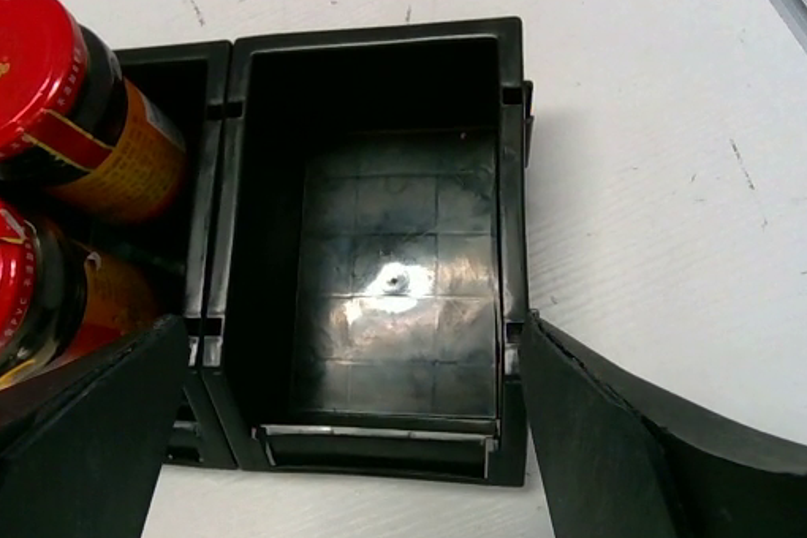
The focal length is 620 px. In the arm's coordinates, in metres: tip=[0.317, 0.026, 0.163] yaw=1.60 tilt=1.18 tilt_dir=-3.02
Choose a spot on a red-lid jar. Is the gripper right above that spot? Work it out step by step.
Red-lid jar: pixel (15, 89)
Going straight down, the gripper lands at: (429, 387)
Gap right in the image ≈ -0.119 m
Gap up in the image ≈ 0.084 m
Image right, in the arm's axes = (cos(yaw), sin(yaw)) = (cos(1.60), sin(1.60)) = (-0.029, 1.000)
Image up, in the arm's axes = (-sin(yaw), cos(yaw)) = (-1.000, -0.029)
Move = gap right × image right + gap up × image up = -0.119 × (-0.029, 1.000) + 0.084 × (-1.000, -0.029) = (-0.081, -0.121) m
Goal = tip + move = (0.317, 0.026) + (-0.081, -0.121) = (0.236, -0.095) m
Distance to move = √((-0.081)² + (-0.121)²) = 0.146 m
Lined up (within 0.02 m)? 0.146 ≥ 0.02, so no
